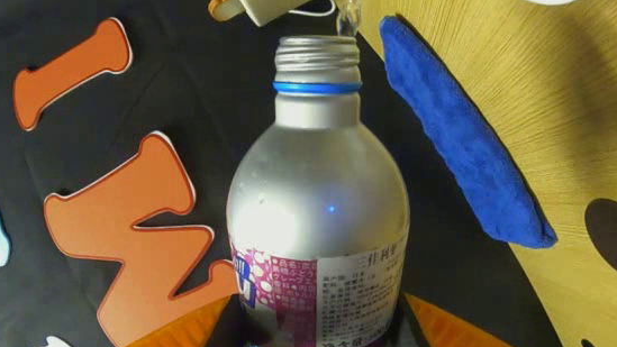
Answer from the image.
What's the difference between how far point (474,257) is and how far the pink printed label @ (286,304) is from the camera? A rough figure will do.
~39 cm.
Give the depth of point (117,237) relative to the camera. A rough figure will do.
~53 cm.
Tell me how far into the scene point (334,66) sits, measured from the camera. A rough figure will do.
~9 cm.
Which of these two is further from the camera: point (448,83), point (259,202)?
Point (448,83).
